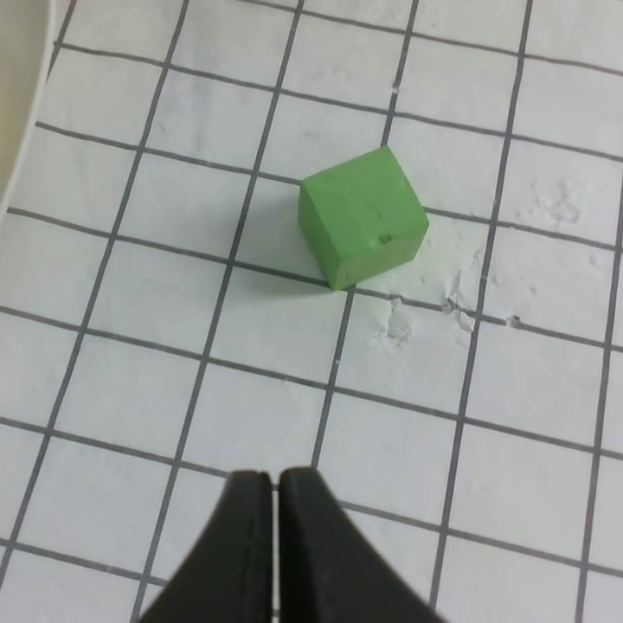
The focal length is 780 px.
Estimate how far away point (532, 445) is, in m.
0.287
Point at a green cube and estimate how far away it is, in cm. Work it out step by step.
Position in the image: (362, 215)
Edge pixels: (339, 164), (384, 270)
Size in pixels = sqrt((384 - 339)**2 + (270 - 164)**2) = 115 px
True size ~ 4.4 cm
Distance = focal length * true size / size in pixels = 780 * 4.4 / 115 = 29.8 cm
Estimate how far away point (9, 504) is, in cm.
28.7
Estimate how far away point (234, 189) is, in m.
0.324
